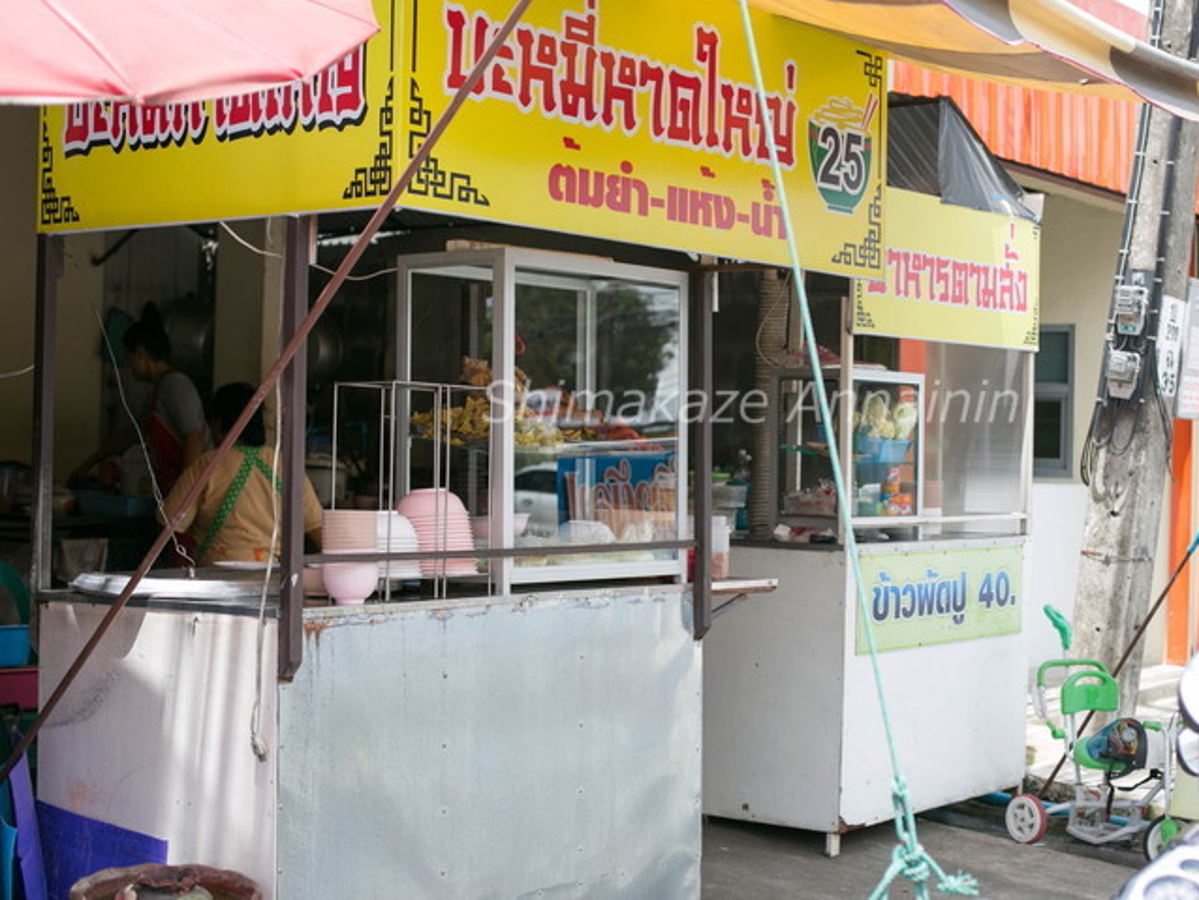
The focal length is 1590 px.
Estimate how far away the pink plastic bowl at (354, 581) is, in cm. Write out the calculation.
Edges: (322, 577), (379, 577)
Physical size ~ 17.1 cm
Size in pixels = 379 - 322 = 57 px
Depth = focal length * physical size / size in pixels = 1590 * 17.1 / 57 = 477.0 cm
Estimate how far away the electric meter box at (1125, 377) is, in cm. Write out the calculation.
Edges: (1124, 350), (1124, 400)
Physical size ~ 22.5 cm
Size in pixels = 400 - 350 = 50 px
Depth = focal length * physical size / size in pixels = 1590 * 22.5 / 50 = 715.5 cm
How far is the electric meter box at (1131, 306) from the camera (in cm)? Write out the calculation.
Edges: (1133, 284), (1127, 336)
Physical size ~ 23.5 cm
Size in pixels = sqrt((1133 - 1127)**2 + (336 - 284)**2) = 52 px
Depth = focal length * physical size / size in pixels = 1590 * 23.5 / 52 = 718.6 cm
